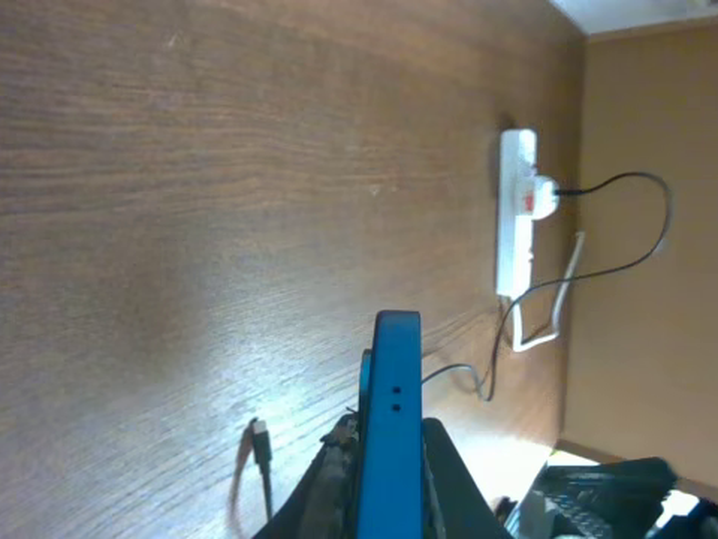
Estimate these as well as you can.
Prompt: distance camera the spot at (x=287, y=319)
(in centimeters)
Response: about 32.6 centimeters

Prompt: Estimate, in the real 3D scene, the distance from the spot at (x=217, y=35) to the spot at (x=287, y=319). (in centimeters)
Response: about 17.1 centimeters

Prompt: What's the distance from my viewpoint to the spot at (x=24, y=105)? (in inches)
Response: about 8.0 inches

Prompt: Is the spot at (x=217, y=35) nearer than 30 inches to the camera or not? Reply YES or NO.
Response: YES

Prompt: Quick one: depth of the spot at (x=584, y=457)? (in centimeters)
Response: about 96.7 centimeters

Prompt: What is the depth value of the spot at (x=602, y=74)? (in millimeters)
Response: about 845 millimeters

